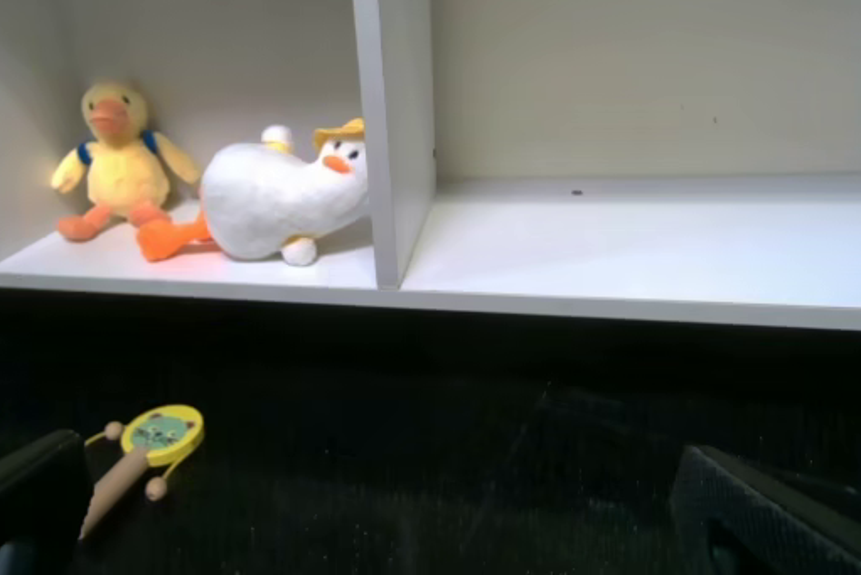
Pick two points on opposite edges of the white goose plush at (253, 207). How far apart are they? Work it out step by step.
True size ≈ 7.5 cm
Endpoints: (248, 144), (257, 258)
Size in pixels = √((257 - 248)² + (258 - 144)²) = 114 px
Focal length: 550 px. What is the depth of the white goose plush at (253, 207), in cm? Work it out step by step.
Distance = focal length · true size / size in pixels = 550 · 7.5 / 114 = 36.2 cm
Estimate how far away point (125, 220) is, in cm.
46.0
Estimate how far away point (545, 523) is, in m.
0.275
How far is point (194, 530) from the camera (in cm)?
29.0
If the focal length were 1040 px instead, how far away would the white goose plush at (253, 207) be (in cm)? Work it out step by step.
Distance = focal length · true size / size in pixels = 1040 · 7.5 / 114 = 68.4 cm
